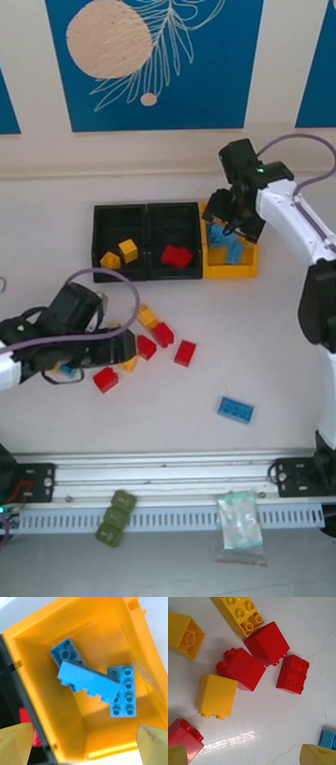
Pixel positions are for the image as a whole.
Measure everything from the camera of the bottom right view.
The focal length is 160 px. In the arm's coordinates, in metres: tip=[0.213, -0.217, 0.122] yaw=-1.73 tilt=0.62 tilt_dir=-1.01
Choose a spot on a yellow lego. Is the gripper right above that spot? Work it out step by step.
Yellow lego: at (238, 611)
Spot straight below the gripper: (199, 718)
Gap right in the picture ≈ 0.039 m
Gap up in the picture ≈ 0.117 m
Picture right, in the arm's axes = (cos(yaw), sin(yaw)) = (cos(-1.73), sin(-1.73)) = (-0.159, -0.987)
Picture up, in the arm's axes = (-sin(yaw), cos(yaw)) = (0.987, -0.159)
Move = gap right × picture right + gap up × picture up = 0.039 × (-0.159, -0.987) + 0.117 × (0.987, -0.159) = (0.109, -0.057) m
Target = tip + move = (0.213, -0.217) + (0.109, -0.057) = (0.322, -0.274) m
Length of the move = √(0.109² + (-0.057)²) = 0.123 m
Lined up (within 0.02 m)? 0.123 ≥ 0.02, so no
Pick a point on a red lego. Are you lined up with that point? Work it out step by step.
Red lego: at (177, 736)
Spot straight below the gripper: (199, 718)
Gap right in the picture ≈ -0.027 m
Gap up in the picture ≈ -0.007 m
Picture right, in the arm's axes = (cos(yaw), sin(yaw)) = (cos(-1.73), sin(-1.73)) = (-0.159, -0.987)
Picture up, in the arm's axes = (-sin(yaw), cos(yaw)) = (0.987, -0.159)
Move = gap right × picture right + gap up × picture up = -0.027 × (-0.159, -0.987) + (-0.007) × (0.987, -0.159) = (-0.003, 0.028) m
Target = tip + move = (0.213, -0.217) + (-0.003, 0.028) = (0.210, -0.189) m
Length of the move = √((-0.003)² + 0.028²) = 0.028 m
Lined up (within 0.02 m)? 0.028 ≥ 0.02, so no
